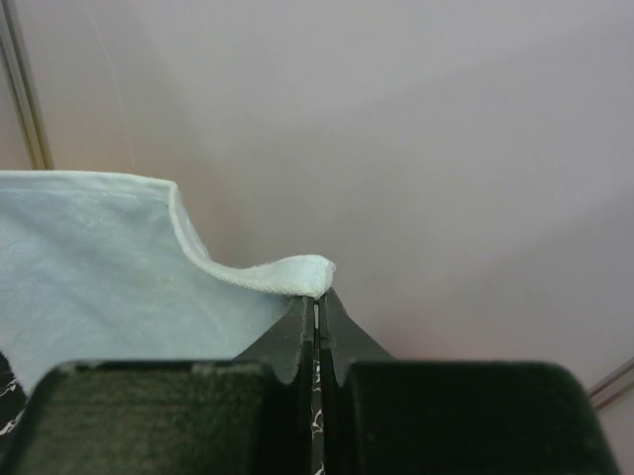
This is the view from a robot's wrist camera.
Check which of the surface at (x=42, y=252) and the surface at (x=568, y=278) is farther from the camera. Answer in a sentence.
I'd go with the surface at (x=568, y=278).

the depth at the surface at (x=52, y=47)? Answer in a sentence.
I'd say 26.2 inches.

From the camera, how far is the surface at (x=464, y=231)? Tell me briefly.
Depth: 24.0 inches.

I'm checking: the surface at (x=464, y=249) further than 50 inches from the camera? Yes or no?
no

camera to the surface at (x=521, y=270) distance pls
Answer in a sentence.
The surface at (x=521, y=270) sits about 24.2 inches away.

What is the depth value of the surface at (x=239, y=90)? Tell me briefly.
Maybe 23.6 inches.

